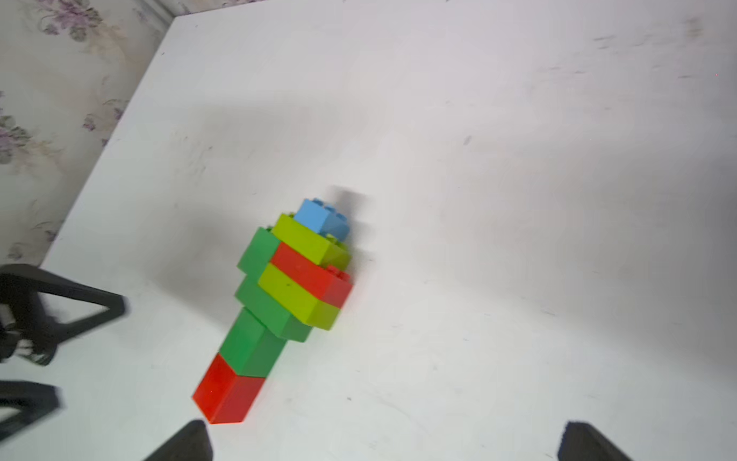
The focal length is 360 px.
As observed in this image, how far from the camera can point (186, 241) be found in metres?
0.425

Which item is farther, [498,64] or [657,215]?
[498,64]

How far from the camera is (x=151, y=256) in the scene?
0.449 metres

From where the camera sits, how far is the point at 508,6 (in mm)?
320

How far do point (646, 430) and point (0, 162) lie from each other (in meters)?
0.845

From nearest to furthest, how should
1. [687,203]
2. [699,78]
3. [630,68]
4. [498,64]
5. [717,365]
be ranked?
[717,365]
[687,203]
[699,78]
[630,68]
[498,64]

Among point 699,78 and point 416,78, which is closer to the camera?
point 699,78

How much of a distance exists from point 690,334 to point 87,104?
852mm

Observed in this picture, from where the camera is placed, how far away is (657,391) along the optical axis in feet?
0.596

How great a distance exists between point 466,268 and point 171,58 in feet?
2.072

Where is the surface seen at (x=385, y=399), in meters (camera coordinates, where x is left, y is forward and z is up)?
(-0.012, 0.249, -0.110)

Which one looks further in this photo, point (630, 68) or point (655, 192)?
point (630, 68)

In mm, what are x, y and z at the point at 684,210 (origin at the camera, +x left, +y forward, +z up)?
(-184, 204, 11)

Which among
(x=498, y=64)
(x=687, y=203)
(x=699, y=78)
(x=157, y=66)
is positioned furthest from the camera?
(x=157, y=66)

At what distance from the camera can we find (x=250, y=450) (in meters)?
0.286

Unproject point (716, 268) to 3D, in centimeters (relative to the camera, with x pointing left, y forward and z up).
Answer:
(-18.7, 18.7, -1.9)

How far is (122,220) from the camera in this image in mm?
515

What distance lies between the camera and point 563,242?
22.9 cm

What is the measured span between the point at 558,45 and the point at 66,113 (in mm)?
751

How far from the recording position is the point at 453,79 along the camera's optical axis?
0.320m

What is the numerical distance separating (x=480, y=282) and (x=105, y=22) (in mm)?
765

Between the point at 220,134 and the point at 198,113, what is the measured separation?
0.080m

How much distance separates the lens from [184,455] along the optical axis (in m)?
0.086
